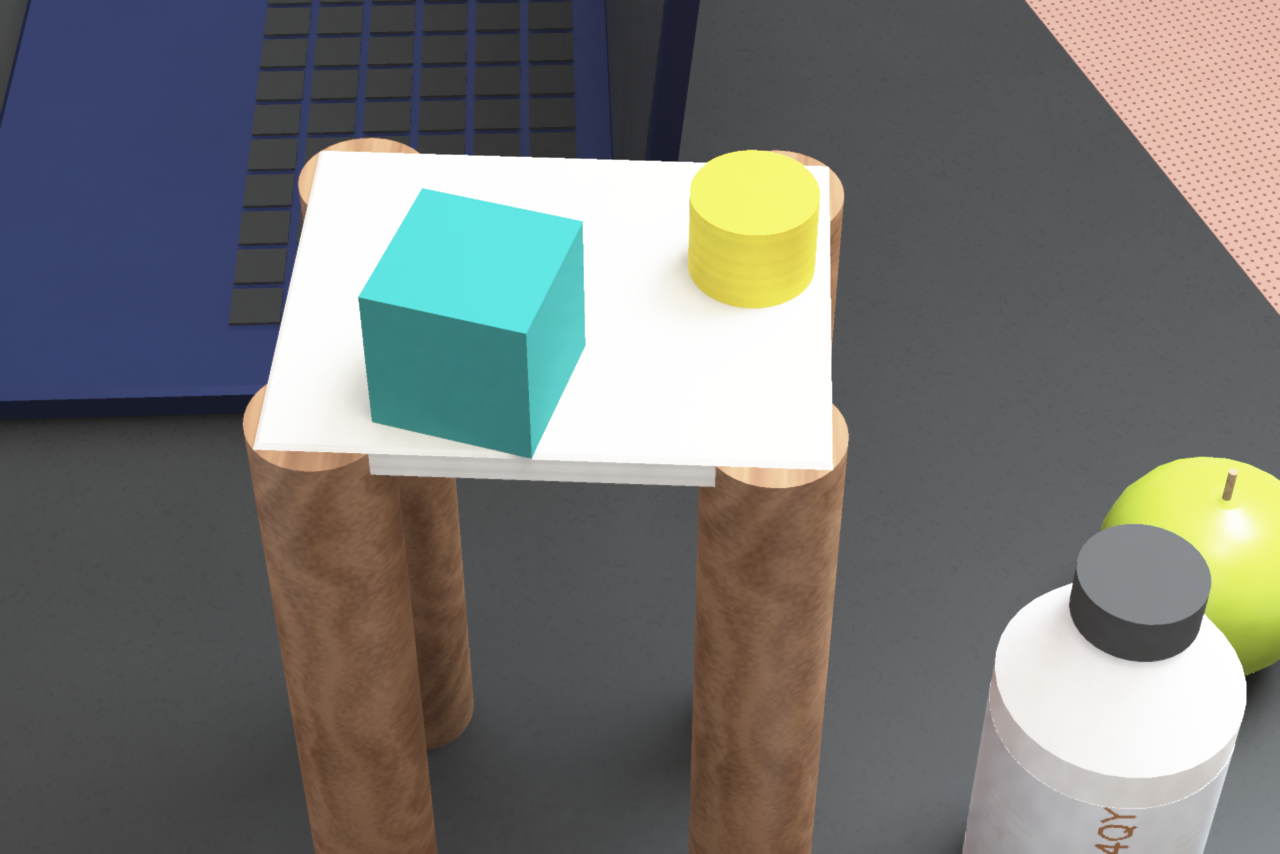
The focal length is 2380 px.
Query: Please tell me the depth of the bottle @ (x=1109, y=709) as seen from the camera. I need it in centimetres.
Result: about 53.7 centimeters
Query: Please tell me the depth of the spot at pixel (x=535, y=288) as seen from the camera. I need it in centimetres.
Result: about 44.7 centimeters
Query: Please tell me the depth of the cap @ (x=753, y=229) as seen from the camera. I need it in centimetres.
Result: about 47.9 centimeters
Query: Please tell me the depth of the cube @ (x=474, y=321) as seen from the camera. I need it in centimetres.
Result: about 44.1 centimeters
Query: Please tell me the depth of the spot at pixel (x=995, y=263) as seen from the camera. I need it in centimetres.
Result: about 78.8 centimeters
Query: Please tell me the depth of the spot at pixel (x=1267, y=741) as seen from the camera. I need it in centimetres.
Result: about 65.0 centimeters
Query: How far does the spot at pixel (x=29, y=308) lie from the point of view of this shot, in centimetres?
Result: about 75.4 centimeters
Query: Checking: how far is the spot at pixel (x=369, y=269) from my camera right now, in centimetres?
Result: about 50.1 centimeters
